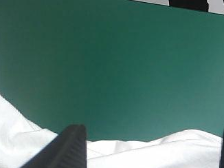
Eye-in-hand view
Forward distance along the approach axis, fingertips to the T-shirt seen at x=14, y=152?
322 mm
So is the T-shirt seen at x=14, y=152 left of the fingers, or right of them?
left
